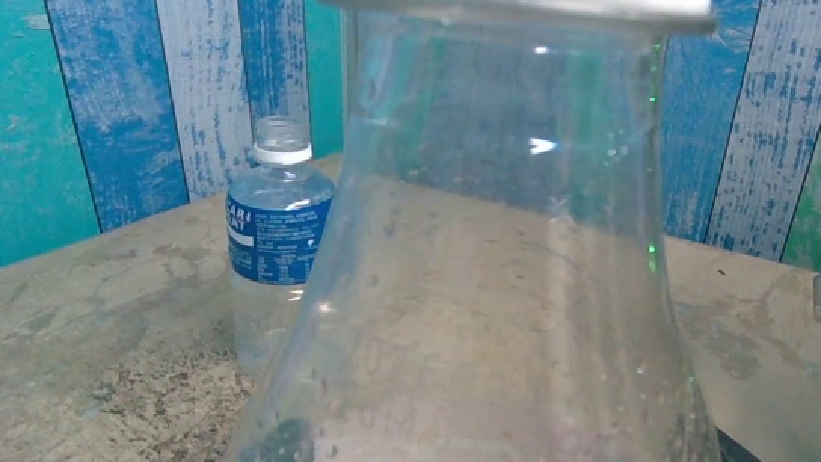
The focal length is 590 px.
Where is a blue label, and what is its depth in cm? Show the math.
Location: (273, 245)
Edge pixels: (228, 238), (317, 242)
Size in the image = sqrt((317 - 228)^2 + (242 - 238)^2) = 89 px
Physical size: about 4.9 cm
Depth = focal length * physical size / size in the image = 590 * 4.9 / 89 = 32.5 cm
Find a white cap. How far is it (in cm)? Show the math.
Location: (282, 144)
Edge pixels: (255, 140), (310, 140)
Size in the image = 310 - 255 = 55 px
Physical size: about 2.9 cm
Depth = focal length * physical size / size in the image = 590 * 2.9 / 55 = 31.1 cm
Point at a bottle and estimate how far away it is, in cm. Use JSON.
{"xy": [276, 204], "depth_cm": 31.7}
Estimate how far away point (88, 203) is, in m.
0.530
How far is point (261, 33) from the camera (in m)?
0.659
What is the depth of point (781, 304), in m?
0.505
